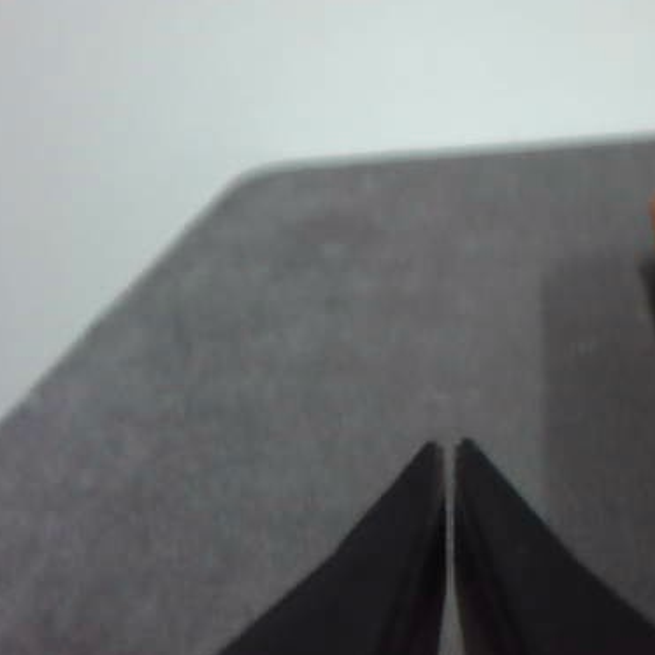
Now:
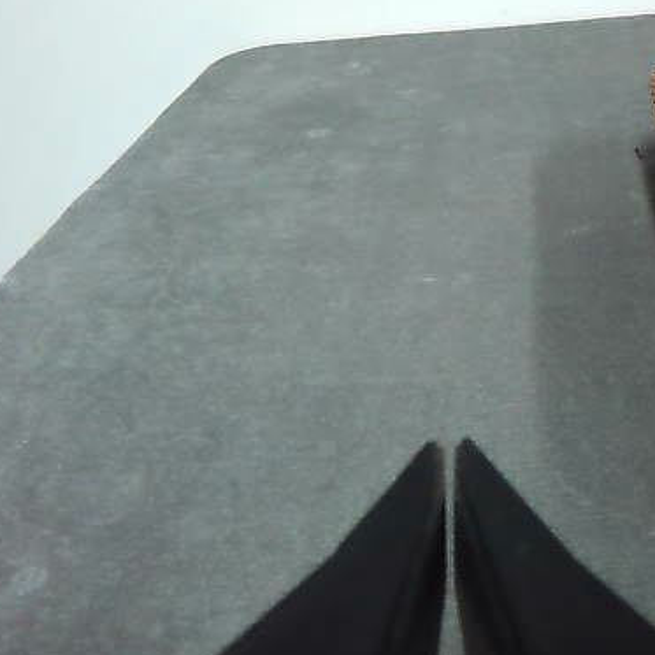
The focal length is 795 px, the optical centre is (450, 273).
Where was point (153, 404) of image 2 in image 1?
[169, 526]
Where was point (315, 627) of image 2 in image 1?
on the gripper
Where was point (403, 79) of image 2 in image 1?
[414, 196]
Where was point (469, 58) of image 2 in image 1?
[478, 176]
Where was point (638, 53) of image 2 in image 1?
[639, 172]
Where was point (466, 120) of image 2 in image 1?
[475, 236]
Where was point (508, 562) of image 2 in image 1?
on the gripper
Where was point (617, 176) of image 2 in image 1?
[621, 294]
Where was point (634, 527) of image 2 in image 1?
out of view
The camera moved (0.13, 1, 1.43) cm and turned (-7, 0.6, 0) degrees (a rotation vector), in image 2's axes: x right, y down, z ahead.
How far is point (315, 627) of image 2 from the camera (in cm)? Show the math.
Match in image 1: it moves with the camera, so can't triangulate
Depth ≈ 7.5 cm
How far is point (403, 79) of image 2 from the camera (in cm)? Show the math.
Match in image 1: (414, 196)
Lens distortion: small
Without the rotation = (414, 196) rotated by (7, -0.6, 0) degrees = (405, 96)
Shift in y = 96 - 79 = 17 px
Pixels from centre = 96 - 273 = -177 px
Depth = (focal length · move down - pixels from centre · move ahead) / shift = (795 · 1 - (-177) · 1.43) / 17 = (795 - (-253.11)) / 17 = 1048.11 / 17 = 61.7 cm
